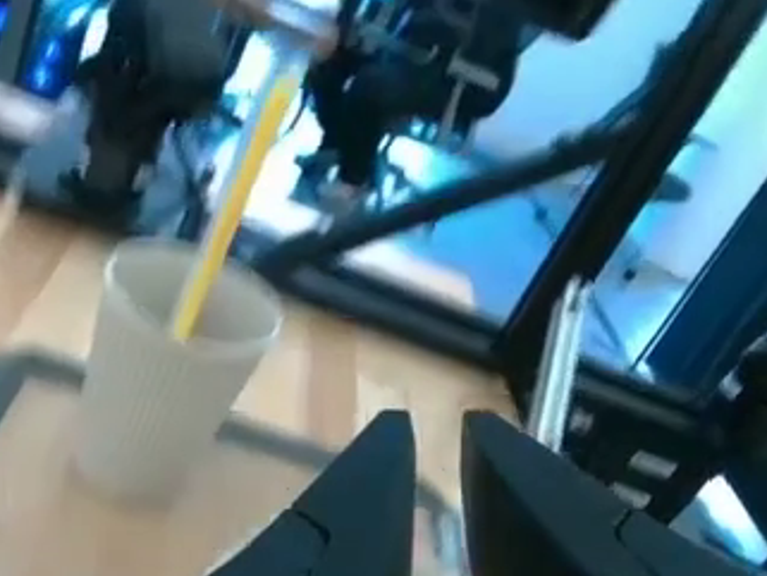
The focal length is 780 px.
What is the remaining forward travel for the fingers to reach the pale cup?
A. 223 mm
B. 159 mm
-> A. 223 mm
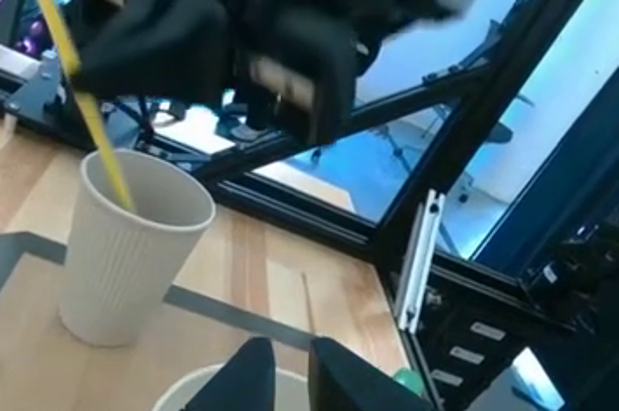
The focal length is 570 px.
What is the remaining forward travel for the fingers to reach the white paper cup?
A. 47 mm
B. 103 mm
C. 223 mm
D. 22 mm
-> C. 223 mm
